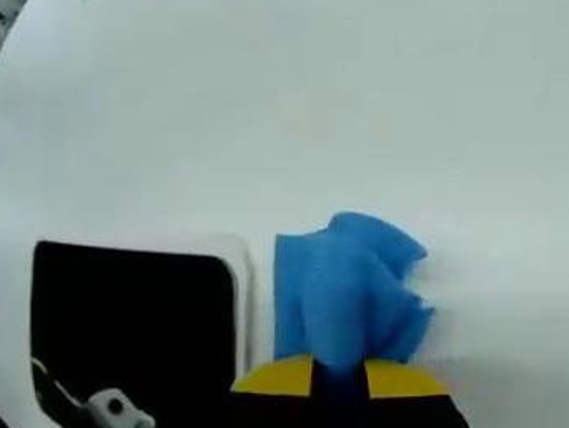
what depth is pixel (568, 427) at
Round it.
Answer:
10 centimeters.
Need depth of the blue cleaning cloth at (343, 283) from the camera. Round it.
Answer:
10 centimeters.
Let me know the depth of pixel (361, 257). Round it.
Answer:
11 centimeters.
Is pixel (115, 402) at a shallower depth than pixel (474, 388)?
Answer:
No.
